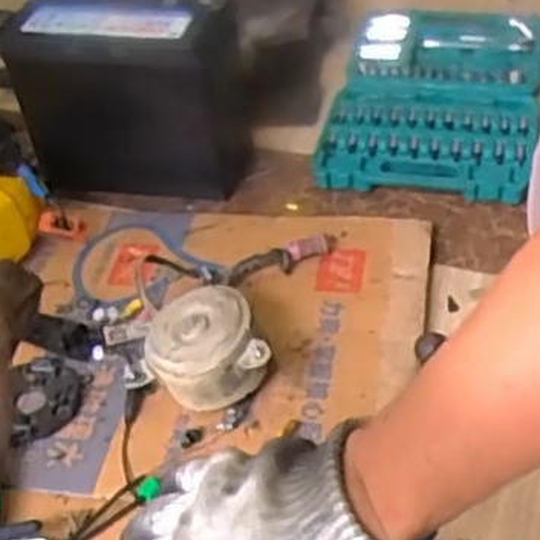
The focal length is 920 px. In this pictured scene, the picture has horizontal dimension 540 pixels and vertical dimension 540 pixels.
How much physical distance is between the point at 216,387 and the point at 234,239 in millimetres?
239

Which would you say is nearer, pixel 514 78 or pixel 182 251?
pixel 182 251

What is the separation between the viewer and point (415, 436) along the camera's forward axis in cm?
38.0

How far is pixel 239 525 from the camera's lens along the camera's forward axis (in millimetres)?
398

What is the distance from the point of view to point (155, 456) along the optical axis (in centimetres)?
78.3

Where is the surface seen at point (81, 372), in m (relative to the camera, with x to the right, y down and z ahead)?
(-0.175, 0.095, 0.862)

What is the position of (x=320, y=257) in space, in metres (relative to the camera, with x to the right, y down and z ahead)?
(0.053, -0.013, 0.946)

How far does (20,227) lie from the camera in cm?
93.5

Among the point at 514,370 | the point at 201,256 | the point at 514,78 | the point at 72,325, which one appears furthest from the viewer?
the point at 514,78

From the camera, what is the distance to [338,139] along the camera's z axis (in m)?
1.094

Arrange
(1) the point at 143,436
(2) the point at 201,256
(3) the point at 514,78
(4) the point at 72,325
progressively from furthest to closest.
(3) the point at 514,78
(2) the point at 201,256
(4) the point at 72,325
(1) the point at 143,436

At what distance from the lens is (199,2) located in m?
0.998

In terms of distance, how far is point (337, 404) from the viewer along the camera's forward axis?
0.813 m

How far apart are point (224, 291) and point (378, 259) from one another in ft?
0.646

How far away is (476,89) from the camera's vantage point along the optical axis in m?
1.161

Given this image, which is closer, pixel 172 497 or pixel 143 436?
pixel 172 497

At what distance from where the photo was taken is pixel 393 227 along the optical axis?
3.200 feet

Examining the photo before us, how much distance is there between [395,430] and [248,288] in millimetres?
539

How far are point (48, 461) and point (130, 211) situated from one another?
0.340m

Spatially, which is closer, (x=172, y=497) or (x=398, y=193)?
(x=172, y=497)

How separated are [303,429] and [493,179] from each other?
391 millimetres

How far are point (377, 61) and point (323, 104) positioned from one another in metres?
0.094

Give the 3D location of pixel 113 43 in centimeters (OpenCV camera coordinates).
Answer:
(-15.6, -22.7, 92.3)
